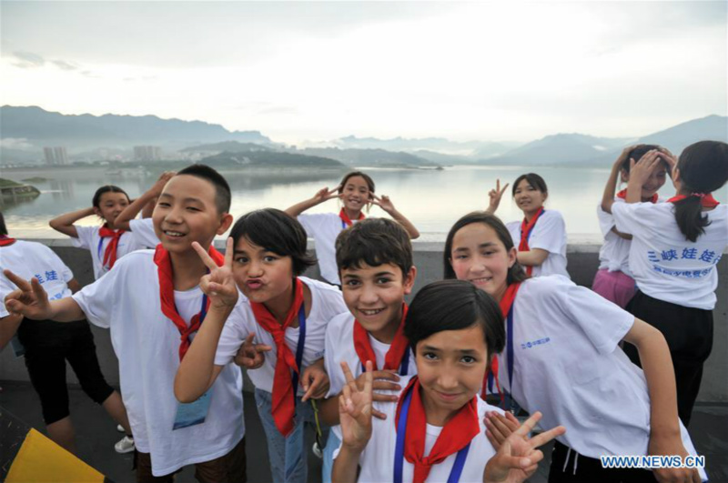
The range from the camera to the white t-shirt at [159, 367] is 104.1 centimeters.
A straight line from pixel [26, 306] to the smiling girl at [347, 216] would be 134.3 centimeters long.
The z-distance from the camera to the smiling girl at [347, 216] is 210.7 centimeters.
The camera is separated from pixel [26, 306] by 99.8 centimeters.
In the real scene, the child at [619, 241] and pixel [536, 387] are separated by 96.9 centimeters, point to point.
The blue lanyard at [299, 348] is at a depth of 103.8 centimeters.
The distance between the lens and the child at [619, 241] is 165.4 centimeters.
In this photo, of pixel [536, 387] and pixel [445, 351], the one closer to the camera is pixel [445, 351].
